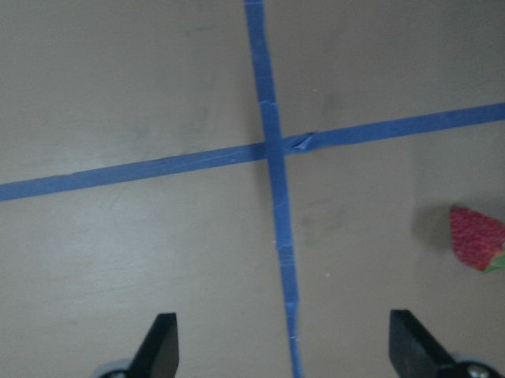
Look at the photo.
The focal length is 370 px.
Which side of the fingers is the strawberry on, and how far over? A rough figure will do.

right: 11 cm

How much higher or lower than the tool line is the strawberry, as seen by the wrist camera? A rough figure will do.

up: 3 cm

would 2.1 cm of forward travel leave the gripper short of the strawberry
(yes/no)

yes

